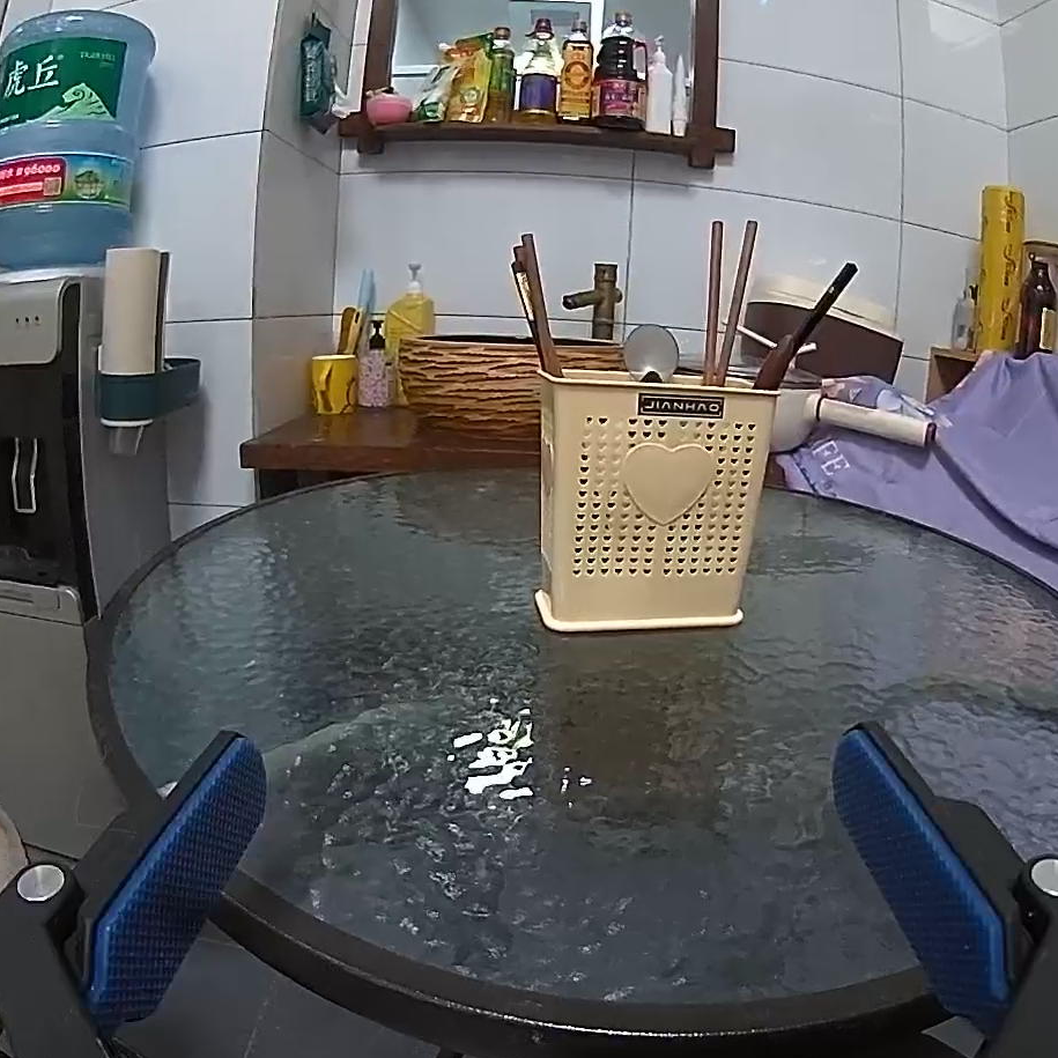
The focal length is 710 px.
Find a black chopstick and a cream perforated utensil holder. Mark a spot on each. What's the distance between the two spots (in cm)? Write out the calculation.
Black chopstick: at (820, 311), depth: about 40.0 cm
Cream perforated utensil holder: at (643, 502), depth: about 41.8 cm
Gap across the image: about 16.1 cm
Depth gap = 41.8 - 40.0 = 1.8 cm
Total distance = sqrt(gap across the image^2 + depth gap^2) = sqrt(16.1^2 + 1.8^2) = 16.2 cm
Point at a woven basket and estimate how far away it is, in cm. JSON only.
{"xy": [473, 380], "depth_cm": 98.8}
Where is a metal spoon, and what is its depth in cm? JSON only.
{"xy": [652, 352], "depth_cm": 44.7}
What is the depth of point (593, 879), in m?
0.236
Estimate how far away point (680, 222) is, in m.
1.309
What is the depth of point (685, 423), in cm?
40.6
